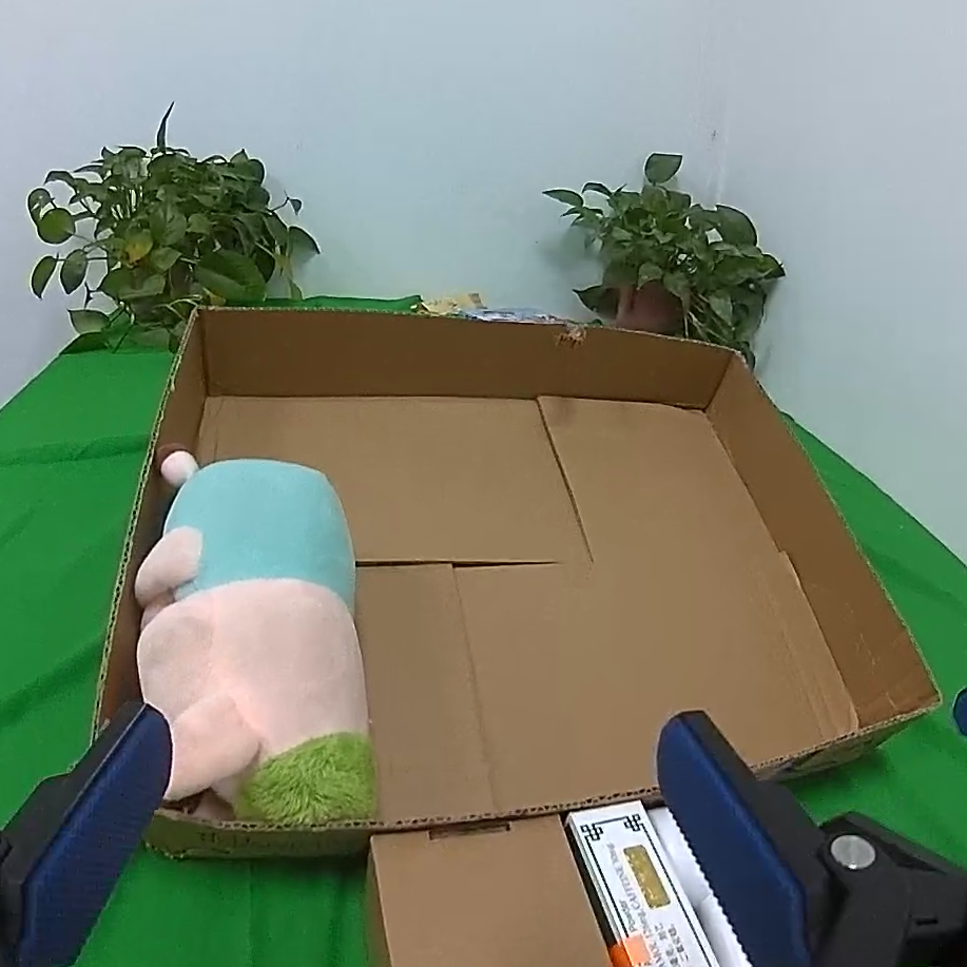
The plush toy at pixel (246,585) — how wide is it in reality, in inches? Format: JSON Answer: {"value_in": 3.7}
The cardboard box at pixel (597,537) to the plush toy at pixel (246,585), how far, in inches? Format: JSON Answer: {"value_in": 10.1}
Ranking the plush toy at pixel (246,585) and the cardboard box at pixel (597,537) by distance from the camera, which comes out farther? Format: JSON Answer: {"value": "cardboard box"}
